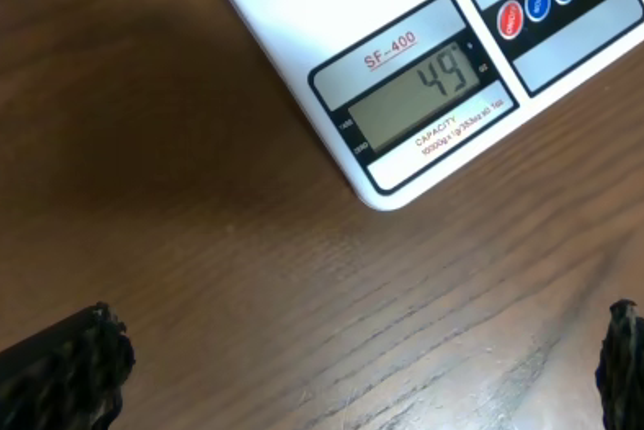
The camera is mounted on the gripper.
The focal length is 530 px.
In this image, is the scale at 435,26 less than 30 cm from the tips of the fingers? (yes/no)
Yes.
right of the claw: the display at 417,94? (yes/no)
Yes.
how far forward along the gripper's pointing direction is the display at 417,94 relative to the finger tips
About 125 mm along the axis.
